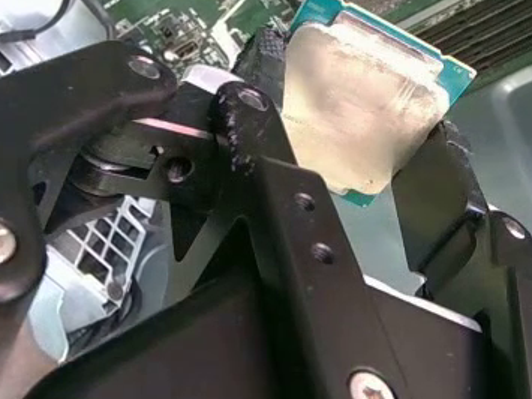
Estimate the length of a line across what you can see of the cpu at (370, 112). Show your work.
Physical size ≈ 3.8 cm
Endpoints: (285, 65), (421, 140)
Size in the image = √((421 - 285)² + (140 - 65)²) = 155 px
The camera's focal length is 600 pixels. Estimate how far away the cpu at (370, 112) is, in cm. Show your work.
Depth = focal length · physical size / size in the image = 600 · 3.8 / 155 = 14.7 cm
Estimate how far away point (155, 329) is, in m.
0.07
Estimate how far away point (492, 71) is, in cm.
31.8
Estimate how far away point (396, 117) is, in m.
0.14
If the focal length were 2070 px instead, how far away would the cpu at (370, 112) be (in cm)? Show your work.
Depth = focal length · physical size / size in the image = 2070 · 3.8 / 155 = 50.7 cm
